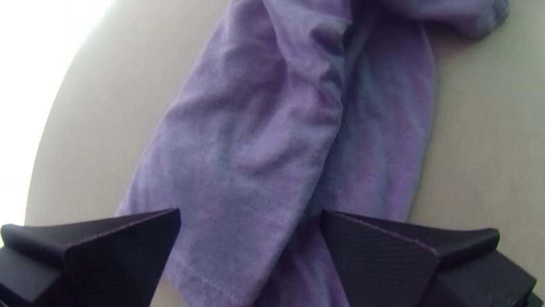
farther from lens, the spot at pixel 203,88 or the spot at pixel 182,275 = spot at pixel 203,88
the stitched hem at pixel 203,282 depth estimate (cm) = 10.6
less depth (the spot at pixel 240,33 vs the spot at pixel 206,14) = spot at pixel 240,33
estimated depth of the spot at pixel 408,195 (cm) = 10.7
closest between the spot at pixel 80,17 and the spot at pixel 425,162 = spot at pixel 425,162
